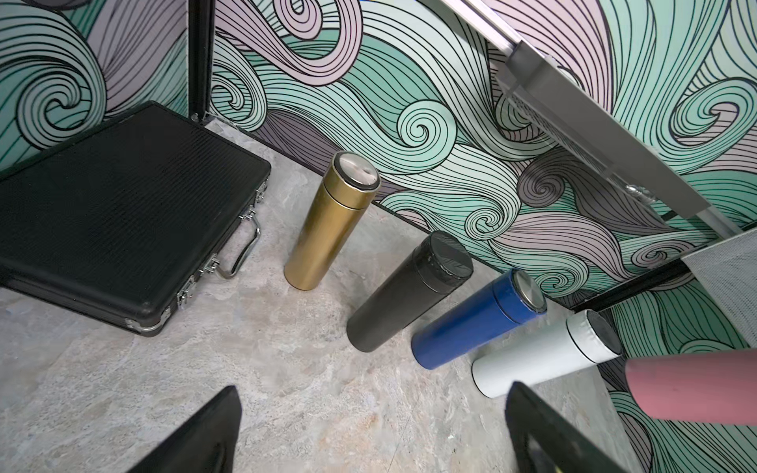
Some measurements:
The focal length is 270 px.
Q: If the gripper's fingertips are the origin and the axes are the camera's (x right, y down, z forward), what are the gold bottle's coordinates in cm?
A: (-2.5, -10.9, 19.3)
